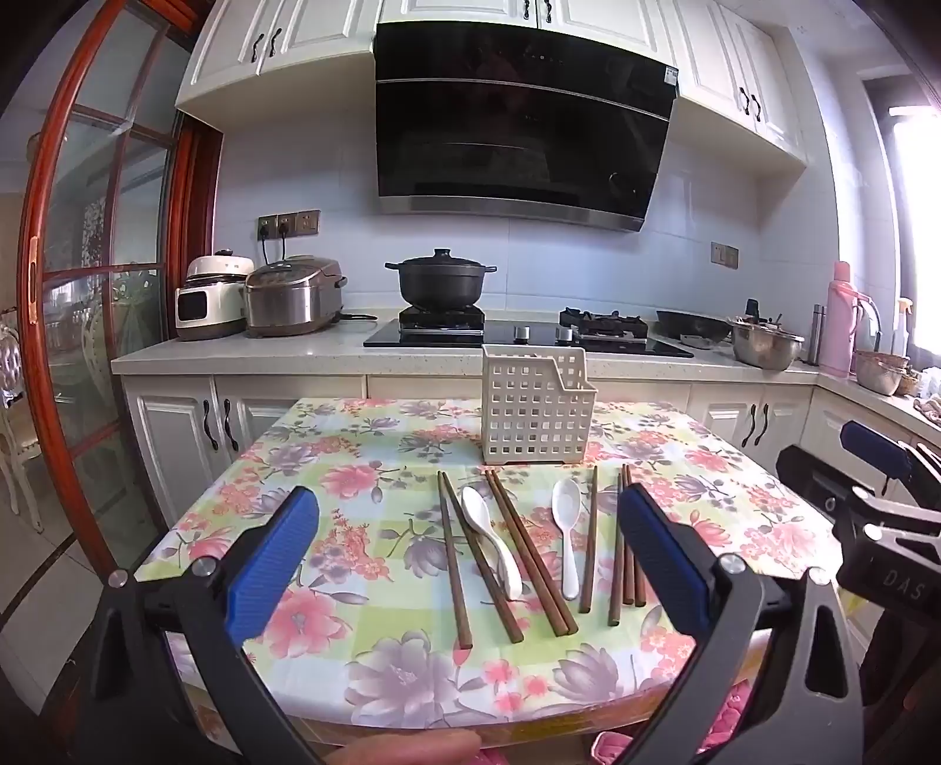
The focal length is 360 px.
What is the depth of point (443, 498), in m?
0.40
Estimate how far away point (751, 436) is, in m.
0.82
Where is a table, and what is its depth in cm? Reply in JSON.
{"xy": [330, 448], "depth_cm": 50.8}
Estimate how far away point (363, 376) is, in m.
0.71
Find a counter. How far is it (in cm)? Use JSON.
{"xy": [236, 353], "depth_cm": 69.4}
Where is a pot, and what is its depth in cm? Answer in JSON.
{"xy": [439, 286], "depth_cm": 86.9}
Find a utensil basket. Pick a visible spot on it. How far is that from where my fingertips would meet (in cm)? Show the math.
Where the fingertips would meet: at (468, 482), depth ≈ 13.1 cm
Utensil basket: at (534, 412), depth ≈ 46.1 cm
Forward = object depth - fingertip depth = 46.1 - 13.1 = 33.0 cm
Right of the fingertips ≈ 8.4 cm
Down from the fingertips ≈ -0.2 cm
Total distance = √(forward² + right² + down²) = √(33.0² + 8.4² + (-0.2)²) = 34.1 cm
